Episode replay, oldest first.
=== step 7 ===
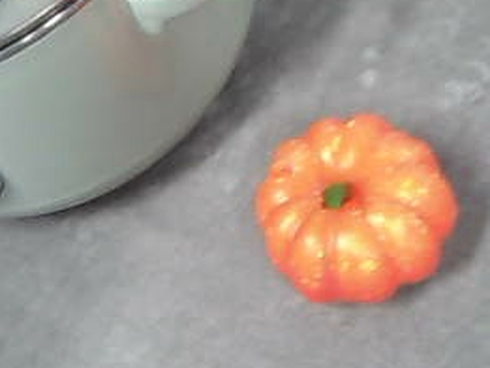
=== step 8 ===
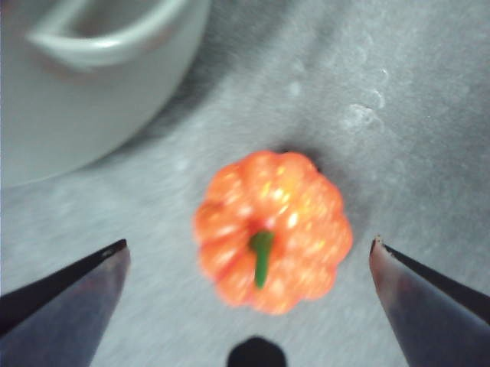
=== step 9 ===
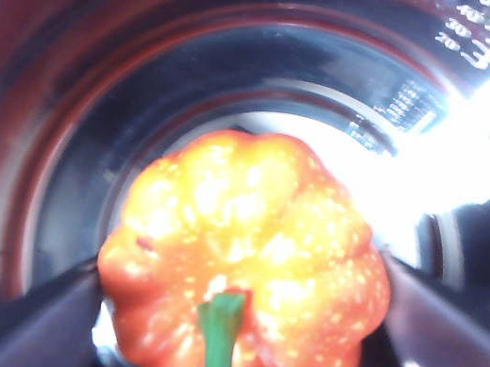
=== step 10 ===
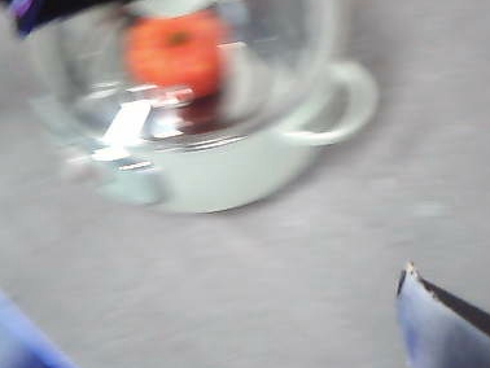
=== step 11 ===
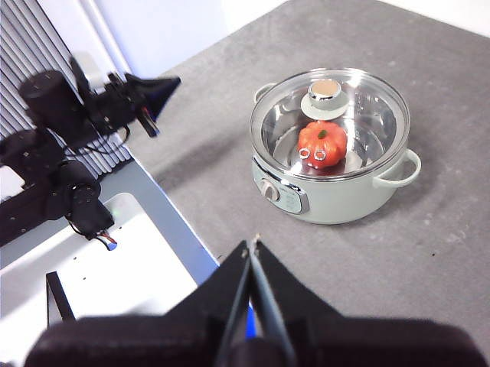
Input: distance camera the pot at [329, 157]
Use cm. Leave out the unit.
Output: 54.9
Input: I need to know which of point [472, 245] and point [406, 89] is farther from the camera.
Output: point [406, 89]
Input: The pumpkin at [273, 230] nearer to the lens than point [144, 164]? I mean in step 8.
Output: Yes.
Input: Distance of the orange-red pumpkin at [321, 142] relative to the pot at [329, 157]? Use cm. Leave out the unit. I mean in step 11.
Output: 2.6
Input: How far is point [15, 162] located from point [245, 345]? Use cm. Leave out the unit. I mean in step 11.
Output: 46.2
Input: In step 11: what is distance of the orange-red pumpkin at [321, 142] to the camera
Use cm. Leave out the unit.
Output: 54.7
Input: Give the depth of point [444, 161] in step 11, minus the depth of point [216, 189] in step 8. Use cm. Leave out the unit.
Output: 42.9
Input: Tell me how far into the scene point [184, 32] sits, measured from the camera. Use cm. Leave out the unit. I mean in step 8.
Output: 18.2
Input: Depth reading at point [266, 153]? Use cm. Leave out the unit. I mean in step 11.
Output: 52.8
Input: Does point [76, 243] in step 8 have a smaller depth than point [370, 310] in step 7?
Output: Yes.
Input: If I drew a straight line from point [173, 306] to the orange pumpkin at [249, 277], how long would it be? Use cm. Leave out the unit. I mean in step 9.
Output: 2.2
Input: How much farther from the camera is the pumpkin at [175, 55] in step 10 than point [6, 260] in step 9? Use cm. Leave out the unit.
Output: 30.0
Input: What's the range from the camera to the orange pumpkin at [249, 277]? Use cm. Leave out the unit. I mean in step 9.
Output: 10.3
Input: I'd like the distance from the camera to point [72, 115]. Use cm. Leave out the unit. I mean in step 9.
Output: 16.1
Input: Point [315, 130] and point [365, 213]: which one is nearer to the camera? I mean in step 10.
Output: point [315, 130]
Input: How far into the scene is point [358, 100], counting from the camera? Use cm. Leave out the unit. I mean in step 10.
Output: 42.1
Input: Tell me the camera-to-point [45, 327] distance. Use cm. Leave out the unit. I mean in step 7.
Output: 41.6
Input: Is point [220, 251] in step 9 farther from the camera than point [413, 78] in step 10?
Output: No.
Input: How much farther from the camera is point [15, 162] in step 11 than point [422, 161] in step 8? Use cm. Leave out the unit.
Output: 22.1
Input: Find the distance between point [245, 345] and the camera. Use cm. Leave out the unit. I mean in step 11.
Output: 8.1
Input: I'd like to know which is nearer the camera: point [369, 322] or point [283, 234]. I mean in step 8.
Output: point [283, 234]
